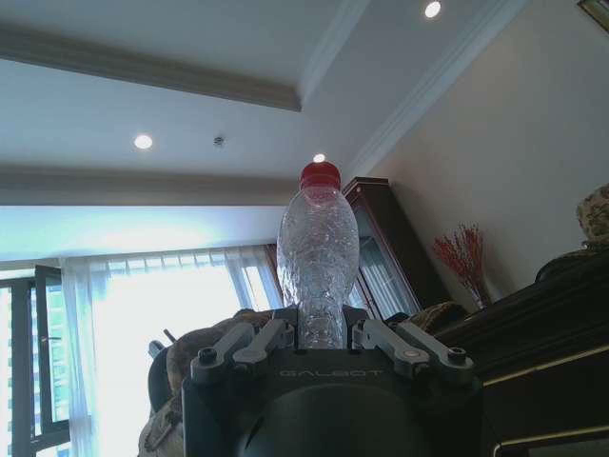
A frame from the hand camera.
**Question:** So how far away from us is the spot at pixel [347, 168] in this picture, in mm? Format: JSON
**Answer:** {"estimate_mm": 3884}

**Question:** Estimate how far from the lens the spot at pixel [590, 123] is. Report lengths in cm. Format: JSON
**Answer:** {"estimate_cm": 220.9}

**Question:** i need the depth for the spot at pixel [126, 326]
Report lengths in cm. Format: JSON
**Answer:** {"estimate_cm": 332.0}

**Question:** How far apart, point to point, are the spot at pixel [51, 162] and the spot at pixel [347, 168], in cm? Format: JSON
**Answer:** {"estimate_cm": 258.9}

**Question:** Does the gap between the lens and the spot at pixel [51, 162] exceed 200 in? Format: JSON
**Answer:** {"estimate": false}

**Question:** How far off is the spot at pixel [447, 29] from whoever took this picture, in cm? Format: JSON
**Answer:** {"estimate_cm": 273.0}

